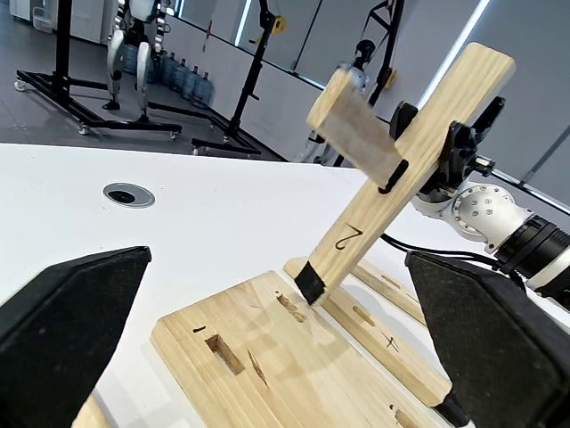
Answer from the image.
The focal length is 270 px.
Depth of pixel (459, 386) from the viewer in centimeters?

About 6.7 centimeters.

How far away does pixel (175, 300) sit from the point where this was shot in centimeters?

About 25.5 centimeters.

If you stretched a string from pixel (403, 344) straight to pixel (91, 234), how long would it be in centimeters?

About 35.3 centimeters.

